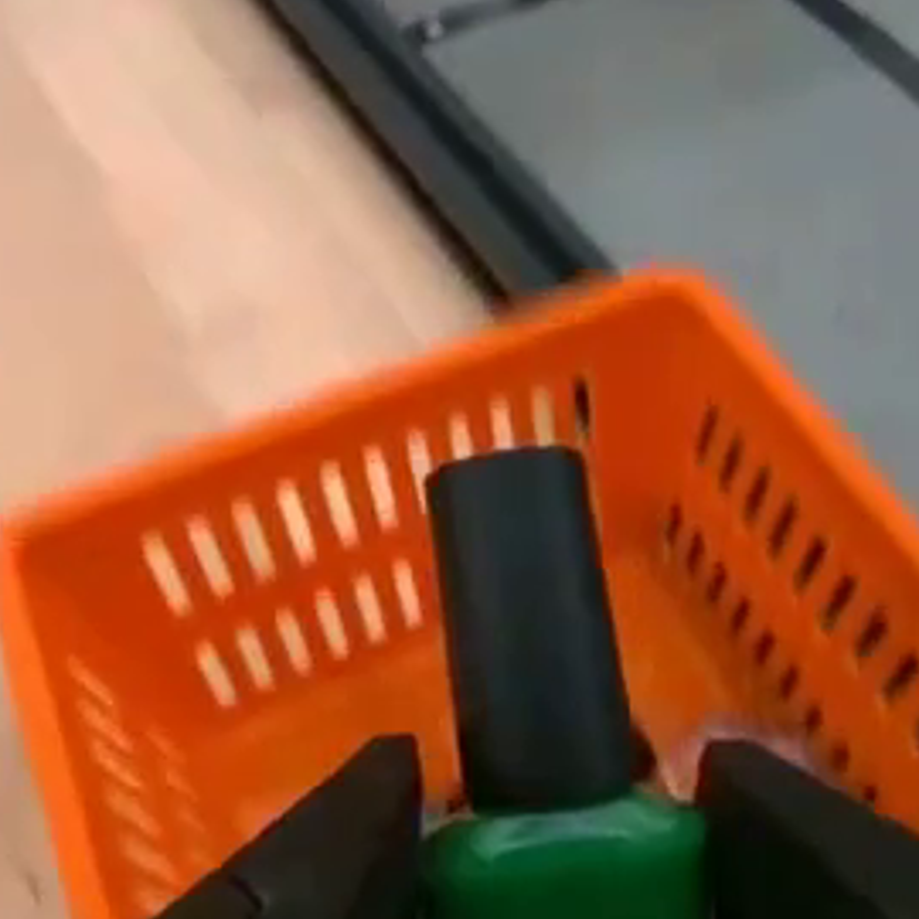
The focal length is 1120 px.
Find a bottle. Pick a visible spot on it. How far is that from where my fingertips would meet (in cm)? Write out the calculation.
Where the fingertips would meet: at (548, 777), depth ≈ 10.9 cm
Bottle: at (563, 869), depth ≈ 8.7 cm
Forward = object depth - fingertip depth = 8.7 - 10.9 = -2.2 cm
Right of the fingertips ≈ -0.1 cm
Down from the fingertips ≈ 0.3 cm
Straight-line distance = √(forward² + right² + down²) = √((-2.2)² + (-0.1)² + 0.3²) = 2.2 cm
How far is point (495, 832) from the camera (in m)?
0.089
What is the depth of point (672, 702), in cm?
18.5
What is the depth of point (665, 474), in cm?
18.3
